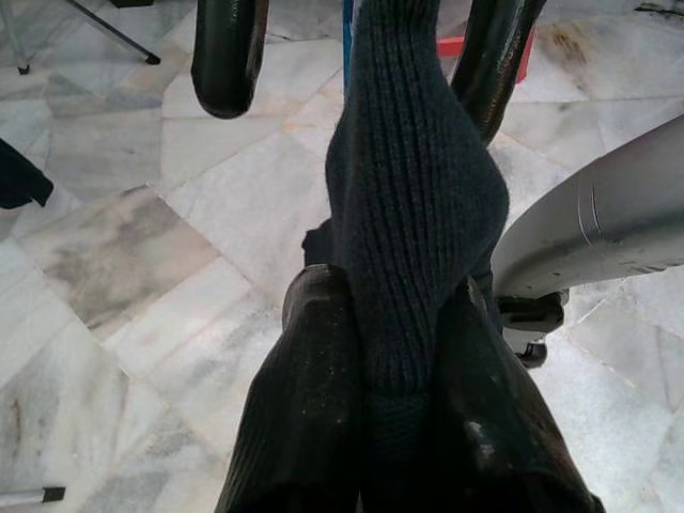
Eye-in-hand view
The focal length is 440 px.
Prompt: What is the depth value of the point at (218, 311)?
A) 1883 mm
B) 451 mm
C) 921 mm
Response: C

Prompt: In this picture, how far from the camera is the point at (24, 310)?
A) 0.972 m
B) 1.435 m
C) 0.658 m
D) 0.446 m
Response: A

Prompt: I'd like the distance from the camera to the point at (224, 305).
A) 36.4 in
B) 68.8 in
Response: A

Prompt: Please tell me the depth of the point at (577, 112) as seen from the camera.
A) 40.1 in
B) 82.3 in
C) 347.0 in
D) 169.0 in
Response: A

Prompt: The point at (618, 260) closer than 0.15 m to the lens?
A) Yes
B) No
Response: B

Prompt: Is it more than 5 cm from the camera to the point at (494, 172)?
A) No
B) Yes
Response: B

